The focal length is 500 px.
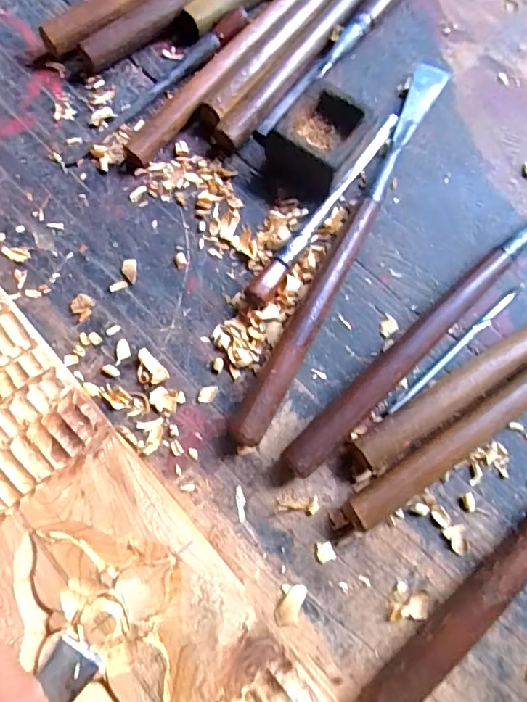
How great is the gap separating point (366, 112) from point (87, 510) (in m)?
0.247

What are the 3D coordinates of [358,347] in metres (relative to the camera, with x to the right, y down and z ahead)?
(0.052, -0.002, 0.271)

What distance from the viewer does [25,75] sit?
31.7cm

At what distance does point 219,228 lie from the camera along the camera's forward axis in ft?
0.943

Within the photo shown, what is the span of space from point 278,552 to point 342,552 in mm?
31

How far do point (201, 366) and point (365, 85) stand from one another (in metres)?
0.208

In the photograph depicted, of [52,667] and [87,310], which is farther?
[87,310]

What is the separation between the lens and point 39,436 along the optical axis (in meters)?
0.225

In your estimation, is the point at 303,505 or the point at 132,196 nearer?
the point at 303,505

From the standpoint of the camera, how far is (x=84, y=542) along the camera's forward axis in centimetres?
21.4

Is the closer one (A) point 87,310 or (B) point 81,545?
(B) point 81,545

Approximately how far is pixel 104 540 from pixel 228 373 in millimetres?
99

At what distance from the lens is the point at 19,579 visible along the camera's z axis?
0.209 m

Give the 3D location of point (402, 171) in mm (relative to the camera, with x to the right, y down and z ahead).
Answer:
(82, -107, 296)

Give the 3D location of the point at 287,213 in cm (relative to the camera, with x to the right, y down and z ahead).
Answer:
(1.4, -8.0, 29.0)

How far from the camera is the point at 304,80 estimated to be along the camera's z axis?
0.307m

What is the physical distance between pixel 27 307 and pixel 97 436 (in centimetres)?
9.2

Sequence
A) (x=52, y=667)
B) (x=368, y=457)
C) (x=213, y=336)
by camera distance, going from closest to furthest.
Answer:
(x=52, y=667) < (x=368, y=457) < (x=213, y=336)

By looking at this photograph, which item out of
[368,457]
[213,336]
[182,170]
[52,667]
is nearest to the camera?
[52,667]

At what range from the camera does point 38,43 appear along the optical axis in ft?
1.057

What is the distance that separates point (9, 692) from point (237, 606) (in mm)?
86

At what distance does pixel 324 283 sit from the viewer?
0.263 meters

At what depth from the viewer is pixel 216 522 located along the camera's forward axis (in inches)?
9.59
